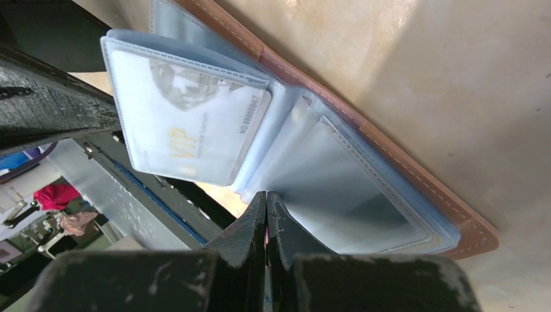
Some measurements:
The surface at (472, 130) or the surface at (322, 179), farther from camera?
surface at (322, 179)
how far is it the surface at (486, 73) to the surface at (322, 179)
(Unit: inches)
2.6
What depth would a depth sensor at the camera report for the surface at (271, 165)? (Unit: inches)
5.2
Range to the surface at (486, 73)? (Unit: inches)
2.7
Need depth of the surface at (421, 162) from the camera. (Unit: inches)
3.6
